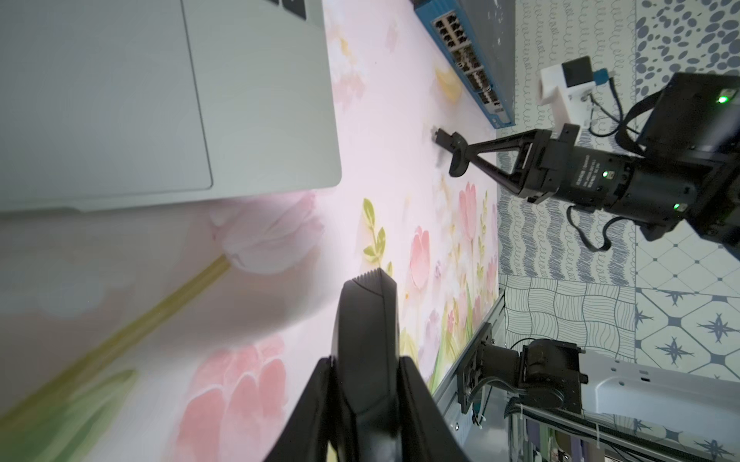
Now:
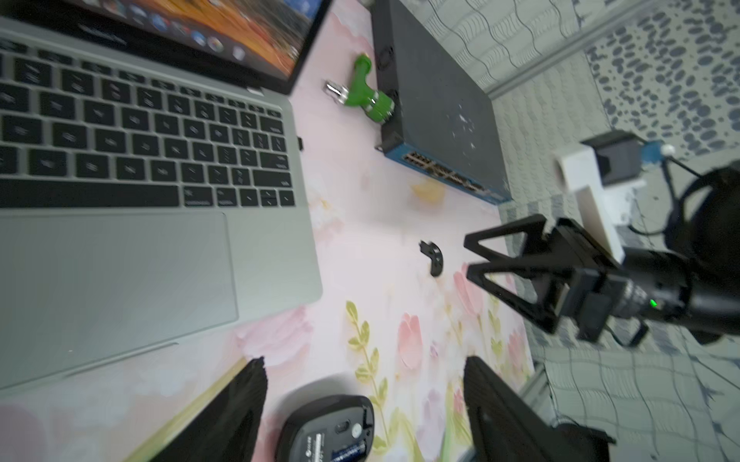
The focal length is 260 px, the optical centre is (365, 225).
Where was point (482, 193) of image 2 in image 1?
[492, 109]
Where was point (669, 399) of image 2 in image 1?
[606, 321]
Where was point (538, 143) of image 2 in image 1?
[552, 63]
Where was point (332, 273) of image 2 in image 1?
[349, 154]
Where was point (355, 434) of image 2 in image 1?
hidden
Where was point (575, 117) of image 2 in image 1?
[600, 36]
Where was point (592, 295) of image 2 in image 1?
moved
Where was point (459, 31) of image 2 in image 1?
out of view
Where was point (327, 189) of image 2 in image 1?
[347, 23]
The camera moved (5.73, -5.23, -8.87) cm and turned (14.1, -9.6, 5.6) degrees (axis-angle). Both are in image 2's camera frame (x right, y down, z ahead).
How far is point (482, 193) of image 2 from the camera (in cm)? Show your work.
Match in image 1: (492, 109)
Lens distortion: small, but non-square pixels can throw off triangulation
Depth ≈ 62.0 cm
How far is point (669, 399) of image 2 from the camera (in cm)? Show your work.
Match in image 1: (606, 321)
Lens distortion: small, but non-square pixels can throw off triangulation
Depth ≈ 53.3 cm
